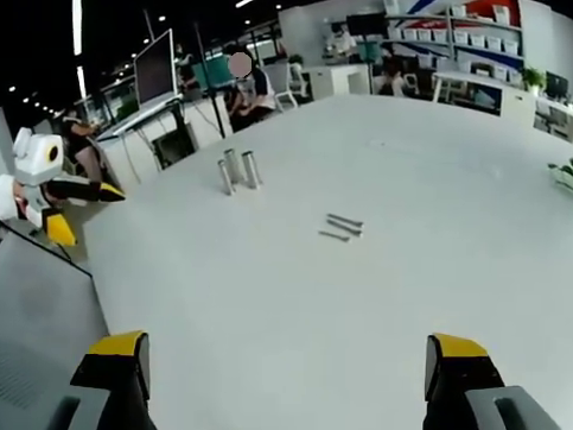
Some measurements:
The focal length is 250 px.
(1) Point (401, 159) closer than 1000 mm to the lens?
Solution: Yes
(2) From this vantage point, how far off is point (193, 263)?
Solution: 303 mm
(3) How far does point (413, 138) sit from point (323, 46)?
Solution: 5490 mm
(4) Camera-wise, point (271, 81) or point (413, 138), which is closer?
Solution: Point (413, 138)
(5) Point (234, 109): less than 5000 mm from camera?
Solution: Yes
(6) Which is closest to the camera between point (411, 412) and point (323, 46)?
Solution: Point (411, 412)
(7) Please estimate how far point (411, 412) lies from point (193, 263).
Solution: 289 mm
